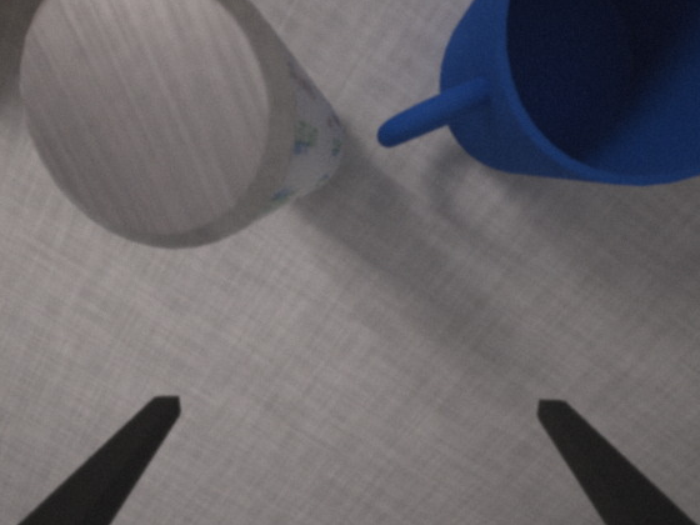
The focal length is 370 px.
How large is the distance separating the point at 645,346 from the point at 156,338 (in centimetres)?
29.1

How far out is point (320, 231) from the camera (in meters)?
0.207

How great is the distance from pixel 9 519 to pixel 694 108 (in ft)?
1.560

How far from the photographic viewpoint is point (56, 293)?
22.6cm

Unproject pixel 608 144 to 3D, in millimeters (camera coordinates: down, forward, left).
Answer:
(-54, 168, -118)

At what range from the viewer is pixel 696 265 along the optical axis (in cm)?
20.0

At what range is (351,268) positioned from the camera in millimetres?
212

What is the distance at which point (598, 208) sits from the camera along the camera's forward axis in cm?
19.5

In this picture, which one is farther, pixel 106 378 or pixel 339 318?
pixel 106 378

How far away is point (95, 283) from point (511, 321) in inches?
9.75

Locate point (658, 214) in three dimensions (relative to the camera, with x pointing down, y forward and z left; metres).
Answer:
(-0.025, 0.194, -0.162)

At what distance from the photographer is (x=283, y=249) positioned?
21.1 centimetres

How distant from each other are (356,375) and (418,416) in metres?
0.048

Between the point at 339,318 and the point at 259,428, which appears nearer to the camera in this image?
the point at 339,318

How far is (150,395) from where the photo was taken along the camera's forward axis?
24.3cm

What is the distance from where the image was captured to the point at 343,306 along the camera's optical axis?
218mm
